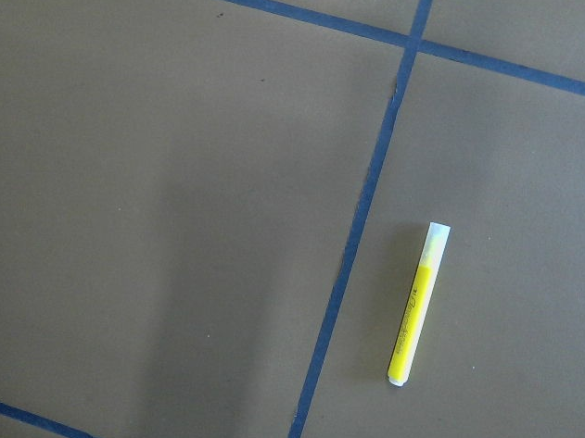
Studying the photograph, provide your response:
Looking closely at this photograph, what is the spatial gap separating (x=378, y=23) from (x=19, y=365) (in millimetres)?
422

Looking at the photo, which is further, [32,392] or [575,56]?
[32,392]

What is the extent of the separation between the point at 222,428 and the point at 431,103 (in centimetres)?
32.0

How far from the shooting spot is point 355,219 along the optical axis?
1.149 ft

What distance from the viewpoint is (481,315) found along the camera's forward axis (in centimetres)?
34.4

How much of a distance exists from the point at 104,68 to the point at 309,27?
0.18 m

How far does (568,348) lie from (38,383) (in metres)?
0.44

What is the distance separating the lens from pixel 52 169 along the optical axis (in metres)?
0.37

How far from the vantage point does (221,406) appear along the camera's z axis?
36.1 cm

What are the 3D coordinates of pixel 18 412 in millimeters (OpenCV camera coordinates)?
(-241, 170, 375)

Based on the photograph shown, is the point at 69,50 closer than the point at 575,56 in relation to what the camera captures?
No

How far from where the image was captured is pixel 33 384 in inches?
14.72

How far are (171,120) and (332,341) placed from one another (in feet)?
0.75

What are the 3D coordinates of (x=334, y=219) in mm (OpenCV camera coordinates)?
(34, 1, 352)

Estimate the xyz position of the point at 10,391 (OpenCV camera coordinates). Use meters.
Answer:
(-0.247, 0.151, 0.376)

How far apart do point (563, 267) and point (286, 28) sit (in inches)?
11.59

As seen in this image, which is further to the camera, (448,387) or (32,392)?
(32,392)

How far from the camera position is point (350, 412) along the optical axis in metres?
0.35

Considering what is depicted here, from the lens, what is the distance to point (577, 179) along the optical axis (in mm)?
336

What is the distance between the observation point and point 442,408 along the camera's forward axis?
347mm

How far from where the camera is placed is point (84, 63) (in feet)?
1.20
